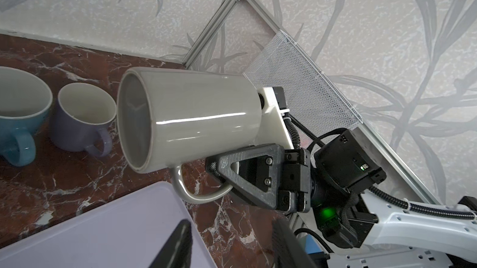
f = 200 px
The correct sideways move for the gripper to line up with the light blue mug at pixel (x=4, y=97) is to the left.
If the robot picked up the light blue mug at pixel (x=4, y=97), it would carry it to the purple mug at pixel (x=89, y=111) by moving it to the right in the frame.
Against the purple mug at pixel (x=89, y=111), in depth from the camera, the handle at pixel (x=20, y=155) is closer.
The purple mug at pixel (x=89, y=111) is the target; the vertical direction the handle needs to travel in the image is up.
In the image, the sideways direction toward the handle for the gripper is left.
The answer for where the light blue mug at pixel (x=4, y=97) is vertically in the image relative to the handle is up.
